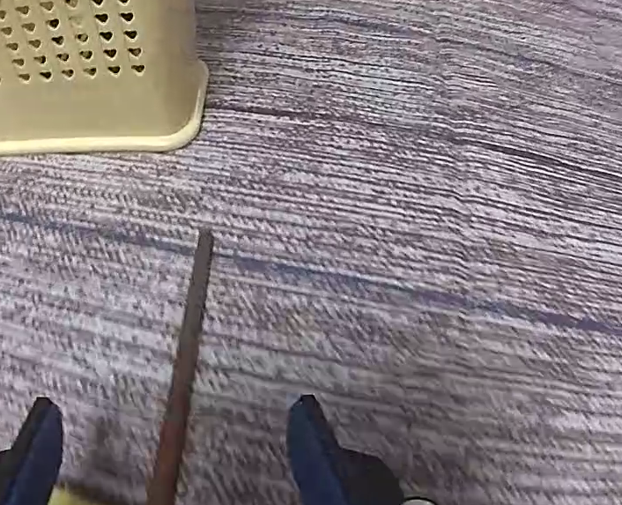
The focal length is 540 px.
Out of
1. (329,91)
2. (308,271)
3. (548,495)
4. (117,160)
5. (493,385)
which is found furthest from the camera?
(329,91)

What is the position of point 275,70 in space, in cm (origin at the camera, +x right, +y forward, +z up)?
(-1.4, 24.0, 8.3)

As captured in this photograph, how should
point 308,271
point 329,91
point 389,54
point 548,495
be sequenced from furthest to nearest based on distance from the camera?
point 389,54 → point 329,91 → point 308,271 → point 548,495

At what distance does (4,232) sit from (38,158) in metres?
0.040

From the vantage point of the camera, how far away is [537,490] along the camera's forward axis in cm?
13.3

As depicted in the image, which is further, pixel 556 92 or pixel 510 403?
pixel 556 92

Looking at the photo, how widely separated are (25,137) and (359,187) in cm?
13.6

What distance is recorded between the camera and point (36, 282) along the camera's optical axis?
0.164m

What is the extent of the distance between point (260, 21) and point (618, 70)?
0.208m

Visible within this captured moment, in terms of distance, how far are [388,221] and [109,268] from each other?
96 millimetres

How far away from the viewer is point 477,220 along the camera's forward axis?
0.630 ft

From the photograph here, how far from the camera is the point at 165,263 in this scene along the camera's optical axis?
172mm

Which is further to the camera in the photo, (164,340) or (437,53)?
(437,53)

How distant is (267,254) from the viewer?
0.176 meters

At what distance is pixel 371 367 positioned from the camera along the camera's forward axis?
0.508 ft

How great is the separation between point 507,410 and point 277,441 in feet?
0.223

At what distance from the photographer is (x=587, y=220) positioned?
196mm

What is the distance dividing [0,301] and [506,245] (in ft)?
0.576

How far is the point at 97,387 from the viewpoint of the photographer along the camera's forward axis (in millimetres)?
144

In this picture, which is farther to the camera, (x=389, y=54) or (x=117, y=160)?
(x=389, y=54)

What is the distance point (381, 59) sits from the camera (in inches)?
9.79

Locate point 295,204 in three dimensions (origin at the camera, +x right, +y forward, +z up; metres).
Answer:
(-0.005, 0.191, 0.017)

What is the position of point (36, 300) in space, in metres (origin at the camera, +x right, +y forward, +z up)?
(-0.088, 0.159, -0.015)
